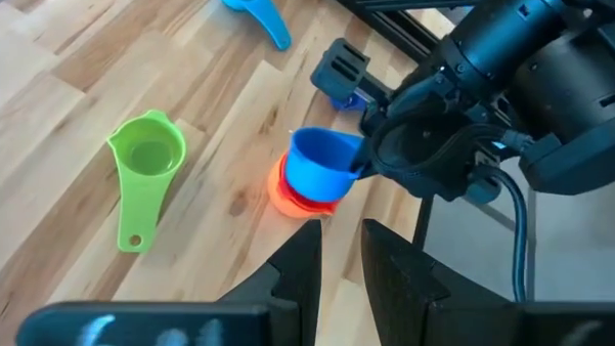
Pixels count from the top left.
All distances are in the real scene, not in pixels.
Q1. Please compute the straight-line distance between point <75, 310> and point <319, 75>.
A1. 230 mm

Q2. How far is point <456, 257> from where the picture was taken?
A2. 1674 mm

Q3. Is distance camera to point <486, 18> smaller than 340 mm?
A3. Yes

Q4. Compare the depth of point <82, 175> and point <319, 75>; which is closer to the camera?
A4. Point <319, 75>

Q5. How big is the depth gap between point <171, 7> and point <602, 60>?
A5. 276 mm

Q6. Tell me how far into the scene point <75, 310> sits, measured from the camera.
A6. 35 mm

